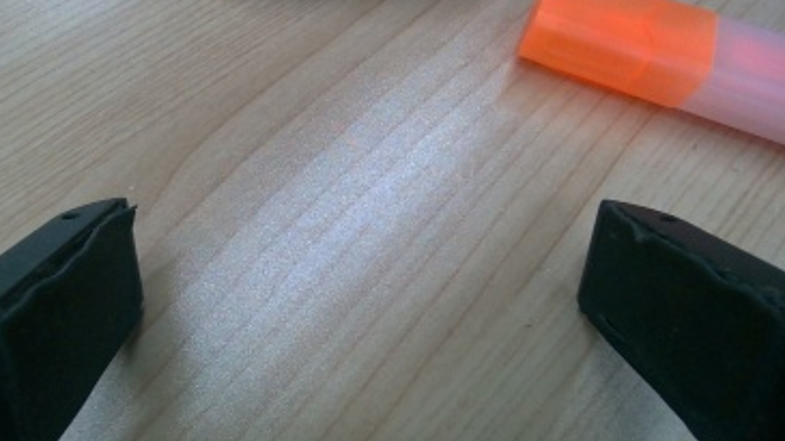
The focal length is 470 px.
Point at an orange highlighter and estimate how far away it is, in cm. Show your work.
Location: (648, 46)
Opposite edges: (651, 99), (681, 5)
Span in the image = √((681 - 651)² + (99 - 5)²) = 99 px
True span ≈ 2.3 cm
Depth = focal length × true span / span in the image = 470 × 2.3 / 99 = 10.9 cm
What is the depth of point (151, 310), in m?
0.097
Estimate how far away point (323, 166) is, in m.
0.110
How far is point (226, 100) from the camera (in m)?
0.118
